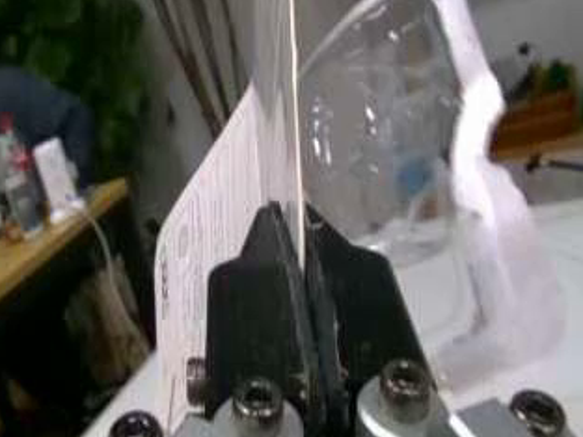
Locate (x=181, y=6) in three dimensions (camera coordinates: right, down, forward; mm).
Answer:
(-429, -614, 2318)

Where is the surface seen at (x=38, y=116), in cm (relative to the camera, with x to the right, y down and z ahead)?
(-81.3, -24.6, 186.3)

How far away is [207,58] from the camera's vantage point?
94.99 inches

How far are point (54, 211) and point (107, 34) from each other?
1.050 meters

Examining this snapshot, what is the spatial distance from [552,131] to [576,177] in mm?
125

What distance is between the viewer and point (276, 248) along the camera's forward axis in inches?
5.03

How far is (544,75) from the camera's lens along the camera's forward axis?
191.4 centimetres

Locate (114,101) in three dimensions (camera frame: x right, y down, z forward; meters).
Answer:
(-0.778, -0.384, 2.588)

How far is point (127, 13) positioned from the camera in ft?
8.122

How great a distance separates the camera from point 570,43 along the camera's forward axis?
214.6cm

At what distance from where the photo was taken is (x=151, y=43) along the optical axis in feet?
9.069

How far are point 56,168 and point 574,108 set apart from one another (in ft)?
4.813

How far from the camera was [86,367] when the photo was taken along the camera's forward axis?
224.8 centimetres

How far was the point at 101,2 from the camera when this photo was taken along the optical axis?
250.0 centimetres

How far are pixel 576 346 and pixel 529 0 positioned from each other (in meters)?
1.861

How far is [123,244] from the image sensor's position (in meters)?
1.694
